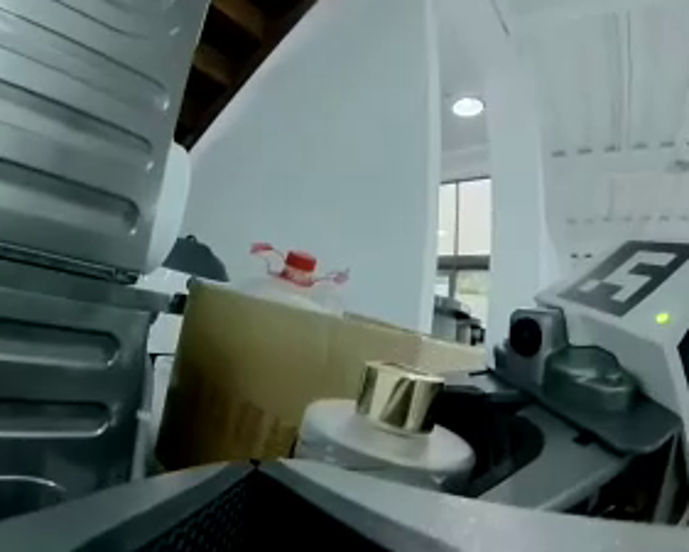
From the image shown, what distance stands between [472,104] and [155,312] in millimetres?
6002

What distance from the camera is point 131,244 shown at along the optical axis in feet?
1.423

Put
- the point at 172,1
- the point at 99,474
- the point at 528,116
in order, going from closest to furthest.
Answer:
the point at 99,474, the point at 172,1, the point at 528,116

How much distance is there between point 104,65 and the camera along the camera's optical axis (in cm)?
38.8

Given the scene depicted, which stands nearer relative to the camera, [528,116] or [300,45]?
[300,45]

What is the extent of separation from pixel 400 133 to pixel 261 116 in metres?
0.825

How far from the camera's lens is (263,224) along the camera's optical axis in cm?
155.7

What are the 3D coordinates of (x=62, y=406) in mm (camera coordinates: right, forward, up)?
(-337, 351, -162)

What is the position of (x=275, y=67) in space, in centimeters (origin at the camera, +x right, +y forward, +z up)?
(-31.9, 175.0, 108.4)

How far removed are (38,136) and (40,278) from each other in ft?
0.568

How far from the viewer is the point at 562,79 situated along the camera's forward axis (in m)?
2.299

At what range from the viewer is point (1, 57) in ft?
0.907

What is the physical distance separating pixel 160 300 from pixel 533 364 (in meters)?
0.458

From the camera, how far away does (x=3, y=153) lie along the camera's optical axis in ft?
0.962

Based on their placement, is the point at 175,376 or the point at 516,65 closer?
the point at 175,376

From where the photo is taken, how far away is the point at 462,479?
120 mm

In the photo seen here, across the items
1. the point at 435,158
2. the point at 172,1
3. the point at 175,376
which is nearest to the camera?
the point at 172,1

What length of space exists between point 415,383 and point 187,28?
62.9cm

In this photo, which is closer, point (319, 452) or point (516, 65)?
point (319, 452)

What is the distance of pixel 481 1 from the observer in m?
1.501

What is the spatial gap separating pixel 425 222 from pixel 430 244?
6.9 centimetres

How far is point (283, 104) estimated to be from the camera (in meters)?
1.650

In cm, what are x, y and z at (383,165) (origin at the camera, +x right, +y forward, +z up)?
(14.1, 127.3, 38.0)
